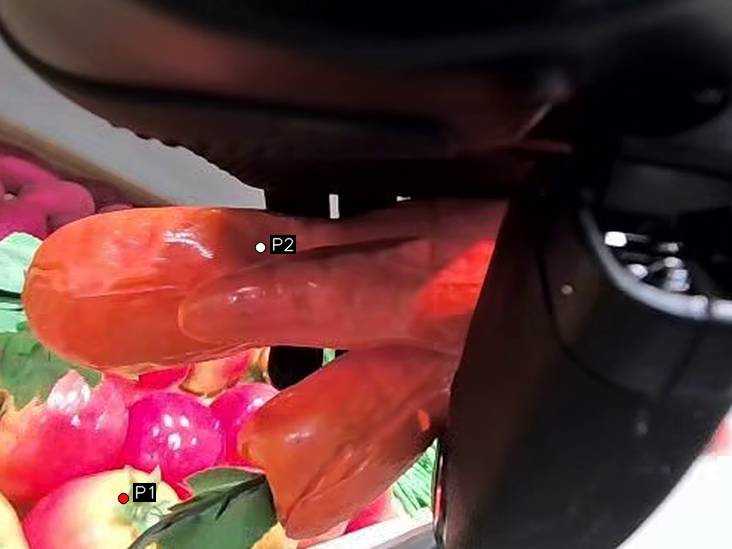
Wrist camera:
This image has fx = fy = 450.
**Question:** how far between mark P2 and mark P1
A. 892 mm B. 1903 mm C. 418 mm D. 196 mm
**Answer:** D. 196 mm

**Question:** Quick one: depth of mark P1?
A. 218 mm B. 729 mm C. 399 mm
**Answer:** A. 218 mm

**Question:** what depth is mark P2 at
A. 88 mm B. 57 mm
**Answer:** A. 88 mm

